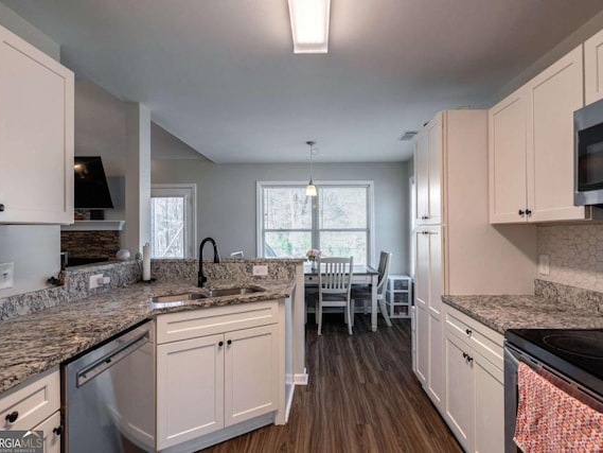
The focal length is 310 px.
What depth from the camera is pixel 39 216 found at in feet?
4.49

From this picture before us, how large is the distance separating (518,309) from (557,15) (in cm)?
154

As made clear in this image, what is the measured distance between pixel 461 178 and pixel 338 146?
95.5 inches

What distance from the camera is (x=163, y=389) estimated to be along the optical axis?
1.70 metres

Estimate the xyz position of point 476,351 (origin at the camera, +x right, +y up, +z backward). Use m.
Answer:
(0.90, -0.64, -1.56)

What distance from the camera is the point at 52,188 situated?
1438mm

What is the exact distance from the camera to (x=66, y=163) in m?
1.52

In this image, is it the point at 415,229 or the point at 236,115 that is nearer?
the point at 415,229

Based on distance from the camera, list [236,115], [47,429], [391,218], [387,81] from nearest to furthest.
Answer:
[47,429]
[387,81]
[236,115]
[391,218]

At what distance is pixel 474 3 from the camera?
1.48m

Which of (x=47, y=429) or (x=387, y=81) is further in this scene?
(x=387, y=81)

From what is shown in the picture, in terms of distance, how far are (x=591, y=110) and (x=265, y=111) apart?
2.39 meters

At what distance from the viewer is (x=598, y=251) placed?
5.10ft

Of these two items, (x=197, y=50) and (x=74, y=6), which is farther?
(x=197, y=50)

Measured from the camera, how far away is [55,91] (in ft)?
4.79

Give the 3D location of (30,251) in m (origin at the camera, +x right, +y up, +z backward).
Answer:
(-1.44, -0.14, -1.72)

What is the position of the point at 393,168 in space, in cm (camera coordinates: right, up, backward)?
(154, 97, -508)

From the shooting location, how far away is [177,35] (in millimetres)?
1810

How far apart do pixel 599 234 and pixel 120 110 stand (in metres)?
3.99

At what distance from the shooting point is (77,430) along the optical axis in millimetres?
1183

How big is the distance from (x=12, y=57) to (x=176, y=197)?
413cm

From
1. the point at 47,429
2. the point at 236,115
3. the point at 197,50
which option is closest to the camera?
the point at 47,429

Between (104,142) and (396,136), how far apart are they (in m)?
3.72
